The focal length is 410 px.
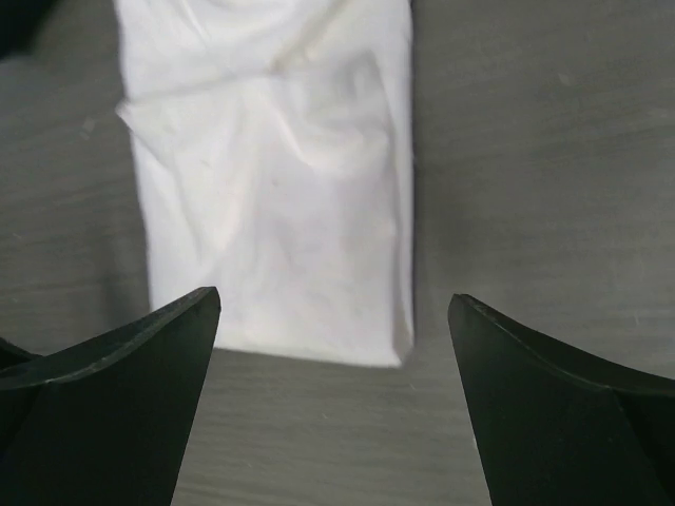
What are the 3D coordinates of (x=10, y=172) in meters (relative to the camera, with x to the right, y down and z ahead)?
(-0.359, -0.087, 0.446)

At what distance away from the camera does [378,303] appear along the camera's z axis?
0.265 meters

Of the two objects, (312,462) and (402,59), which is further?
(312,462)

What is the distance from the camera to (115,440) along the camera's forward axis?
0.271 feet

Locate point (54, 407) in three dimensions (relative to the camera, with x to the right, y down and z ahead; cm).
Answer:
(-4.5, 2.5, 6.5)

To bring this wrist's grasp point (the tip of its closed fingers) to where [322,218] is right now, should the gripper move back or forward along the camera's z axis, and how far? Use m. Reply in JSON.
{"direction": "forward", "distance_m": 0.128}

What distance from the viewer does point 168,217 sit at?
1.140 ft

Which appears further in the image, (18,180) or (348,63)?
(18,180)

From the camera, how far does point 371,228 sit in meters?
0.265

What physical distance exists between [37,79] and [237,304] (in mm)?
331

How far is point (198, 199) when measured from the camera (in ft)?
1.046

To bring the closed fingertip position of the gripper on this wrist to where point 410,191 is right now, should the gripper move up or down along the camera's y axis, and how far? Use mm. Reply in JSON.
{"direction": "up", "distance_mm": 58}

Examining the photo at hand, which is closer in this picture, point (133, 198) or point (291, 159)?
point (291, 159)

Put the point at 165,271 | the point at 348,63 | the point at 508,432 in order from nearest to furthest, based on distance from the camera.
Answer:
1. the point at 508,432
2. the point at 348,63
3. the point at 165,271

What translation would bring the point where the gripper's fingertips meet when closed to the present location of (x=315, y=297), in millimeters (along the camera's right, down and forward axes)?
(-13, 12, 129)

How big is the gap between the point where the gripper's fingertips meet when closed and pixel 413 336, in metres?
0.155

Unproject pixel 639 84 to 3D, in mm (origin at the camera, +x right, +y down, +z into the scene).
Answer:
(166, -93, 226)

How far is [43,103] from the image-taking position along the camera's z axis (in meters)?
0.415

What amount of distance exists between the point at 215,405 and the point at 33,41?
1.274 feet

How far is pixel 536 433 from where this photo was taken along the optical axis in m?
0.085

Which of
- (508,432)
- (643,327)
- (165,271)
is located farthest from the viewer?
(165,271)

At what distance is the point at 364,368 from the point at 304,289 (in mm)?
78

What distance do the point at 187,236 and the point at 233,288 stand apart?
61mm

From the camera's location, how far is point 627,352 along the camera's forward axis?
9.44 inches

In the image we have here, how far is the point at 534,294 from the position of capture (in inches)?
10.09

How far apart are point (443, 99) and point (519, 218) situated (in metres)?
0.090

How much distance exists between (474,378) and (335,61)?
0.756 feet
